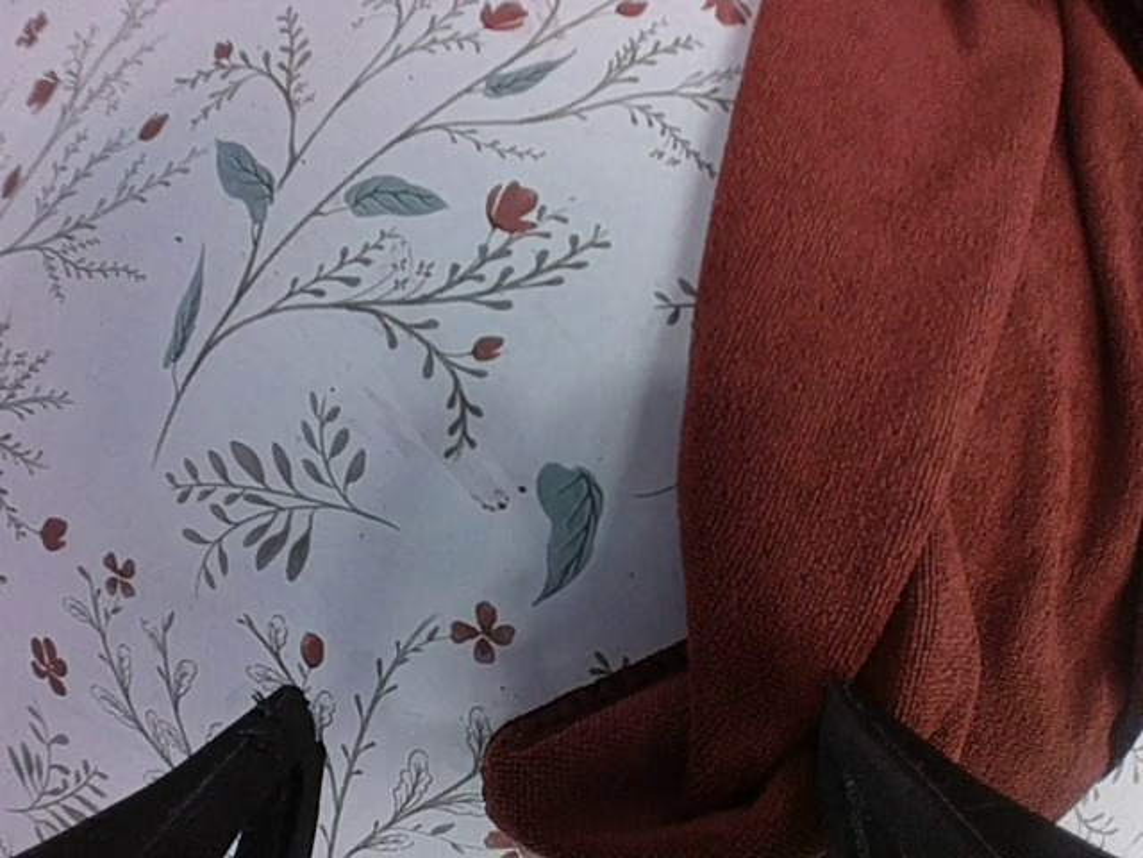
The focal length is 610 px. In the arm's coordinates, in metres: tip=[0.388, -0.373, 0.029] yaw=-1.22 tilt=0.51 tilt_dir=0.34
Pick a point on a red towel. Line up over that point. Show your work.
Red towel: at (911, 472)
Spot straight below the gripper: (568, 681)
Error right in the picture ≈ 0.058 m
Error up in the picture ≈ 0.042 m
Picture right, in the arm's axes = (cos(yaw), sin(yaw)) = (cos(-1.22), sin(-1.22)) = (0.344, -0.939)
Picture up, in the arm's axes = (-sin(yaw), cos(yaw)) = (0.939, 0.344)
Move = error right × picture right + error up × picture up = 0.058 × (0.344, -0.939) + 0.042 × (0.939, 0.344) = (0.059, -0.040) m
Goal = tip + move = (0.388, -0.373) + (0.059, -0.040) = (0.447, -0.413) m
Distance to move = √(0.059² + (-0.040)²) = 0.071 m
Lined up before moving (within 0.02 m)? 0.071 ≥ 0.02, so no
